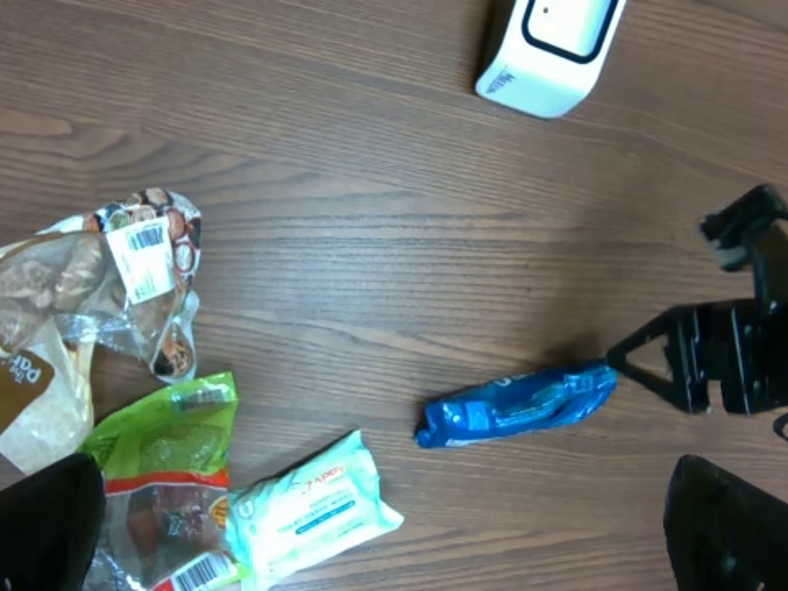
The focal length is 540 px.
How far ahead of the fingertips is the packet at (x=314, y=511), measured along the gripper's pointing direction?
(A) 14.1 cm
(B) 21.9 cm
B
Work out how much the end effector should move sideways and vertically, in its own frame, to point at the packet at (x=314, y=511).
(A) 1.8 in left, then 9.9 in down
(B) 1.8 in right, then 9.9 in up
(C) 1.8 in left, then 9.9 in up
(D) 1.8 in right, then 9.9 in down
A
